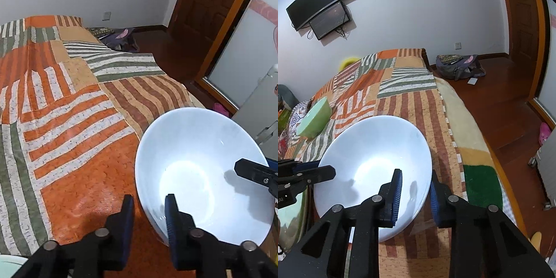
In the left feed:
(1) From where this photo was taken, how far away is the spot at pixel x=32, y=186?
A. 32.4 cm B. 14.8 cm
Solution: B
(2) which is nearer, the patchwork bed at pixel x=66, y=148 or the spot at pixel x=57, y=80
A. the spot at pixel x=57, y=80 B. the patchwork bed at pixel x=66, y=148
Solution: B
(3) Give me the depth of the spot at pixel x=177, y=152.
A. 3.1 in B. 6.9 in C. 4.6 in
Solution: B
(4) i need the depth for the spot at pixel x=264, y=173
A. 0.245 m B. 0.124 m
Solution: B
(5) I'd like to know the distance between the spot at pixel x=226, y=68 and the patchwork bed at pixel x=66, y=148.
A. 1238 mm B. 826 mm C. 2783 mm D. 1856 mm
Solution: A
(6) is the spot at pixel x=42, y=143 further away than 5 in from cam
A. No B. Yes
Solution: B
